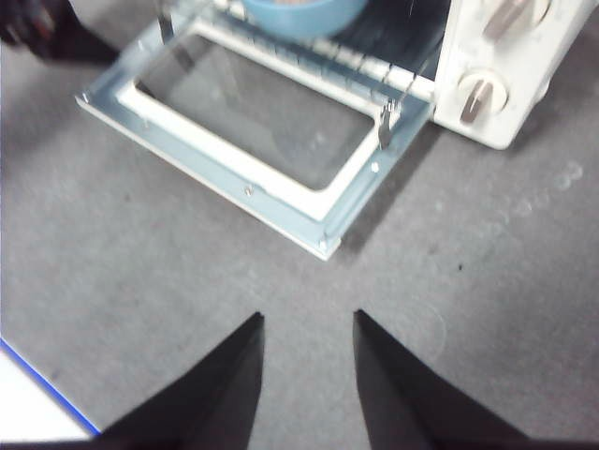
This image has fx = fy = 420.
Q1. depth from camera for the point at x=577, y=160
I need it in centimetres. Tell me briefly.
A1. The point at x=577, y=160 is at a depth of 35.9 centimetres.

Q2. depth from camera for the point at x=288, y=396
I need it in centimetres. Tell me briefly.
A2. The point at x=288, y=396 is at a depth of 30.7 centimetres.

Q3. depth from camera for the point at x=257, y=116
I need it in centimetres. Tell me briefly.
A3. The point at x=257, y=116 is at a depth of 42.1 centimetres.

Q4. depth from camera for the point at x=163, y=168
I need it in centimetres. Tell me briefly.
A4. The point at x=163, y=168 is at a depth of 40.8 centimetres.

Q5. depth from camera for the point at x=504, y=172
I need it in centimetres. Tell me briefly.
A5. The point at x=504, y=172 is at a depth of 36.2 centimetres.

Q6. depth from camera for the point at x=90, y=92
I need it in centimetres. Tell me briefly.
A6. The point at x=90, y=92 is at a depth of 40.4 centimetres.

